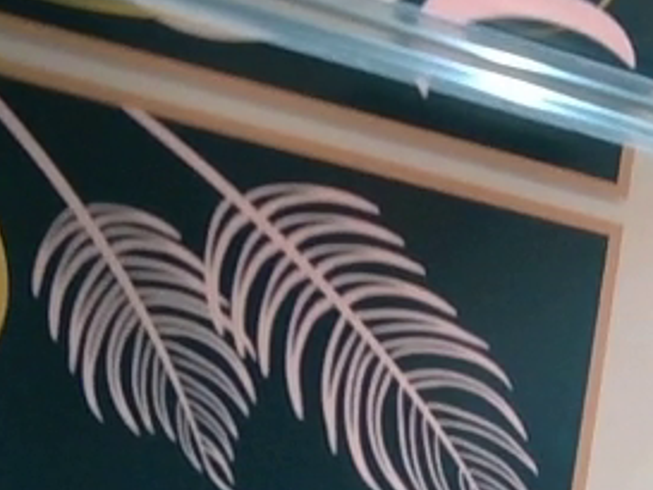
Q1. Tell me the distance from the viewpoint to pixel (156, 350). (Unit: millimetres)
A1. About 645 mm

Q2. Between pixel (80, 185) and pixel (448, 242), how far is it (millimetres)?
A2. About 259 mm

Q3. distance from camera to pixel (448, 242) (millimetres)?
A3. About 690 mm

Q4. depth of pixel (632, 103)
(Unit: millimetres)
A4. About 714 mm

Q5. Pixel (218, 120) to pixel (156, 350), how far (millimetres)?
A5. About 169 mm

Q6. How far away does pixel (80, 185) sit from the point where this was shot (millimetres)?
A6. About 665 mm

